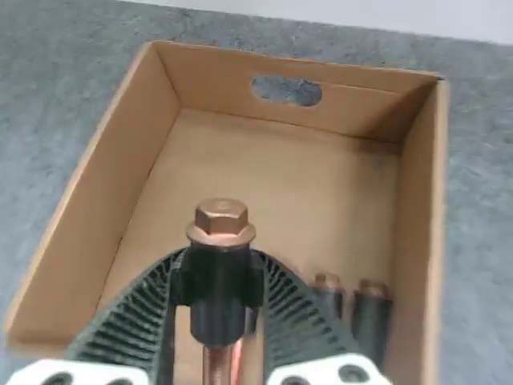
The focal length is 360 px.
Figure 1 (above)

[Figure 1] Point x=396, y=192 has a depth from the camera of 10.0 inches.
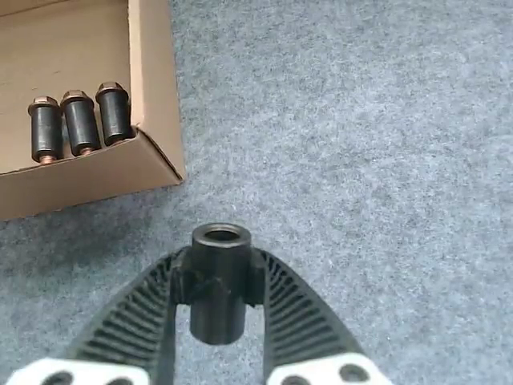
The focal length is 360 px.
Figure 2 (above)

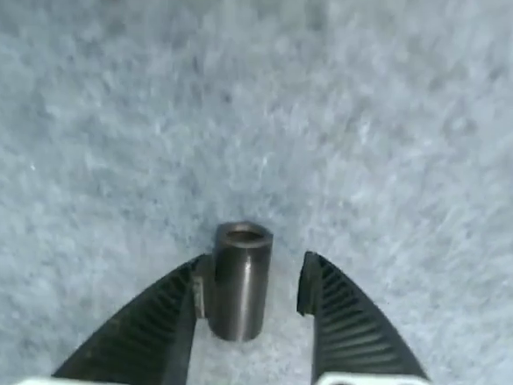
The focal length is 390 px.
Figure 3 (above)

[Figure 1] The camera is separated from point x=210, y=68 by 10.1 inches.
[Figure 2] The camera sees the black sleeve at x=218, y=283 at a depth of 4.4 inches.
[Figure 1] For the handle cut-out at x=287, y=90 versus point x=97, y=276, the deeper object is the handle cut-out at x=287, y=90.
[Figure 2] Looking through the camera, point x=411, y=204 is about 8.3 inches away.
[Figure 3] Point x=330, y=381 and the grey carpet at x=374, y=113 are 3.0 inches apart.
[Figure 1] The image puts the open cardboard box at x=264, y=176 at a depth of 10.7 inches.
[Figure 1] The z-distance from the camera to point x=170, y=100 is 11.2 inches.
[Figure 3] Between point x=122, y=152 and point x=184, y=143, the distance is 0.8 inches.
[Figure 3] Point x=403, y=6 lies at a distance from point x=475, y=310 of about 4.1 inches.
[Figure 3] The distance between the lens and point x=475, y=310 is 5.5 inches.
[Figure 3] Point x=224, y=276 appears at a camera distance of 4.6 inches.
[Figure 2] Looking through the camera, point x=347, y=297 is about 7.7 inches away.
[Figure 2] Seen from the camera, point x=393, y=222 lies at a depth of 8.2 inches.
